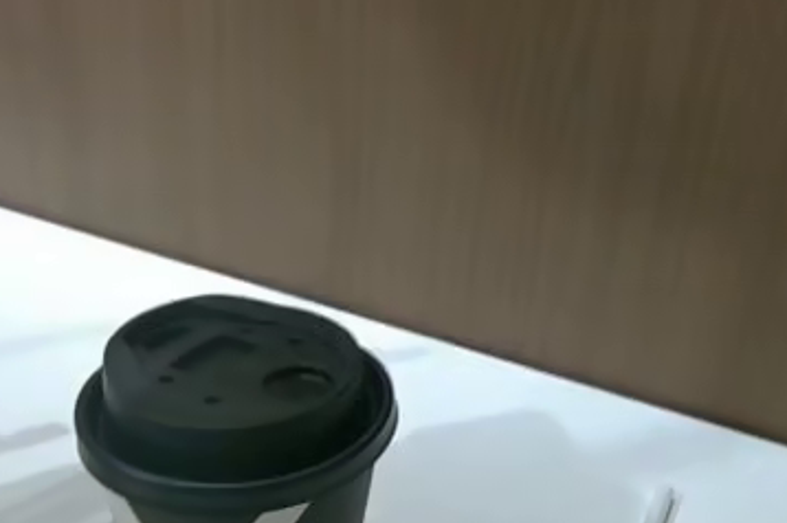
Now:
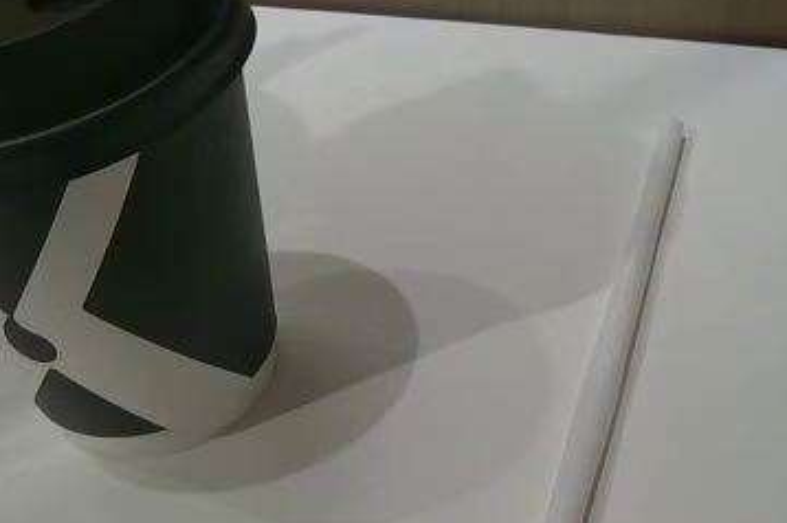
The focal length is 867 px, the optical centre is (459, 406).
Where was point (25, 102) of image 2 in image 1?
[255, 458]
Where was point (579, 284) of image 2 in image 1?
out of view
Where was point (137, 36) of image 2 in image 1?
[332, 424]
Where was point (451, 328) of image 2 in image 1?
out of view
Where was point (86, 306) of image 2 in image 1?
out of view
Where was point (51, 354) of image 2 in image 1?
out of view
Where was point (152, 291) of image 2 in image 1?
out of view
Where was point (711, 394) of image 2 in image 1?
out of view
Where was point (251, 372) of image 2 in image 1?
out of view
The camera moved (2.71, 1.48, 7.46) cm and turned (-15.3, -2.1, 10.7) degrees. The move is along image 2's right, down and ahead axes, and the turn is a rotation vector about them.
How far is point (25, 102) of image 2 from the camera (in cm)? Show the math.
Match in image 1: (255, 458)
Lens distortion: small
With the camera's turn undone = (255, 458) rotated by (15.3, 2.1, -10.7) degrees = (277, 260)
Parallax in x = 277 - 25 = 252 px
Pixels from centre = 277 - 459 = -182 px
Depth = (focal length × move right - pixels from centre × move ahead) / parallax = (867 × 2.71 - (-182) × 7.46) / 252 = (2349.57 - (-1357.72)) / 252 = 3707.29 / 252 = 14.7 cm
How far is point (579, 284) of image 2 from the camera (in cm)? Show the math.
Match in image 1: out of view, so can't triangulate
Depth ≈ 25.4 cm
